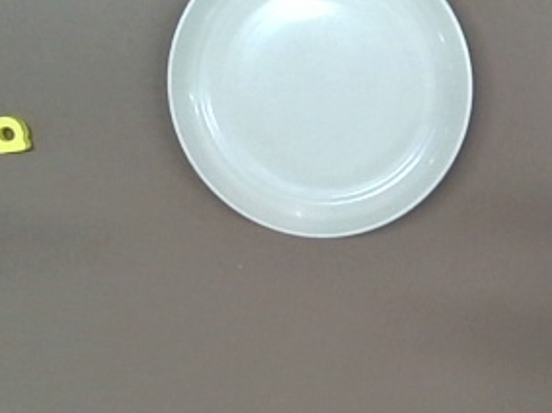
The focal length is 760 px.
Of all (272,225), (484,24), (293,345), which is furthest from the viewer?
(293,345)

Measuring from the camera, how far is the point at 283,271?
554 millimetres

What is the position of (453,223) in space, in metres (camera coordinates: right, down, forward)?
(0.126, 0.012, 0.524)

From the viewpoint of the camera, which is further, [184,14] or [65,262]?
[65,262]

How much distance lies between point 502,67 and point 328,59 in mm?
117

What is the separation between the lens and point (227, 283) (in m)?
0.56

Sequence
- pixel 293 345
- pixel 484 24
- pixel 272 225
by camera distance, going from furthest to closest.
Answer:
pixel 293 345
pixel 272 225
pixel 484 24

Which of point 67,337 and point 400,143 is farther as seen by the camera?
point 67,337

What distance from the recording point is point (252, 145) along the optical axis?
52.7 centimetres

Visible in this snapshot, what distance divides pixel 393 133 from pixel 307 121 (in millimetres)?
59

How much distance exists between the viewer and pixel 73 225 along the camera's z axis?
57.0 cm

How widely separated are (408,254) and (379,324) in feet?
0.19

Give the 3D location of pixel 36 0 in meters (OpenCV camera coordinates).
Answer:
(-0.160, -0.139, 0.533)

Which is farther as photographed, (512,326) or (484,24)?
(512,326)

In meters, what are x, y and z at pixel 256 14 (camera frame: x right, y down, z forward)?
(-0.012, -0.127, 0.503)

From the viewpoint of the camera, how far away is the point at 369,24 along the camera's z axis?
0.49 m

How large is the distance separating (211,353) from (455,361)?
0.599 feet

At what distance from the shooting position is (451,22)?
472mm

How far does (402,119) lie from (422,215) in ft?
0.23

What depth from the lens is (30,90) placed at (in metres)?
0.55

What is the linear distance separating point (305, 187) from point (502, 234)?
143mm

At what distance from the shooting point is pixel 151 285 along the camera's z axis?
573 millimetres

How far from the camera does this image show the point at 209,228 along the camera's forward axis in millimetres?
555
